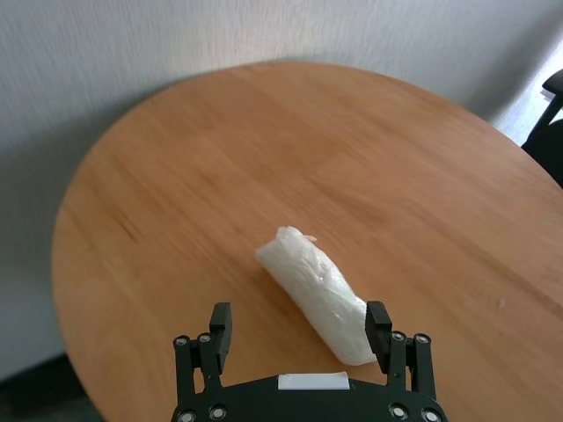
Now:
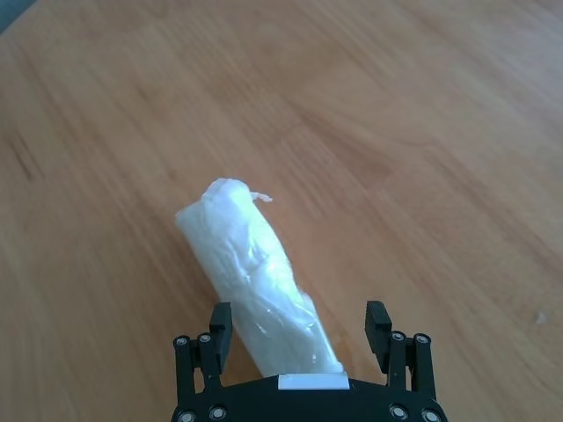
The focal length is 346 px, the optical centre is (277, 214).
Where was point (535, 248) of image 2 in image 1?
[487, 260]
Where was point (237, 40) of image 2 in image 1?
[265, 142]
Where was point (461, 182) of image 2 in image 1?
[431, 223]
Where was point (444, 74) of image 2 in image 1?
[405, 158]
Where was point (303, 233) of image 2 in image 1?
[337, 262]
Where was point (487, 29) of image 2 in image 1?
[424, 130]
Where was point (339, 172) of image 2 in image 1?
[352, 222]
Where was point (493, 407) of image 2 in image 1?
[487, 362]
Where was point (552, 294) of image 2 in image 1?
[505, 288]
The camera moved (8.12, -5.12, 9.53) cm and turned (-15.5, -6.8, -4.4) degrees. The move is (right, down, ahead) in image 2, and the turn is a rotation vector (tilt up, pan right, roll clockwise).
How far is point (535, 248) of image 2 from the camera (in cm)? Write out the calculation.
Match in image 1: (487, 260)
Lens distortion: small
Corrected for the turn = (487, 260) rotated by (15.5, 6.8, 4.4) degrees = (545, 185)
Parallax in y = 185 - 248 = -63 px
Pixels from centre = 185 - 214 = -29 px
Depth = (focal length × move down - pixels from centre × move ahead) / parallax = (346 × (-5.12) - (-29) × 9.53) / (-63) = (-1771.52 - (-276.37)) / (-63) = -1495.15 / (-63) = 23.7 cm
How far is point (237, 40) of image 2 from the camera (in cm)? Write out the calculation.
Match in image 1: (265, 142)
Lens distortion: small
Corrected for the turn = (265, 142) rotated by (15.5, 6.8, 4.4) degrees = (317, 36)
Parallax in x = 317 - 237 = 80 px
Pixels from centre = 317 - 277 = 40 px
Depth = (focal length × move right - pixels from centre × move ahead) / parallax = (346 × 8.12 - 40 × 9.53) / 80 = (2809.52 - 381.2) / 80 = 2428.32 / 80 = 30.4 cm
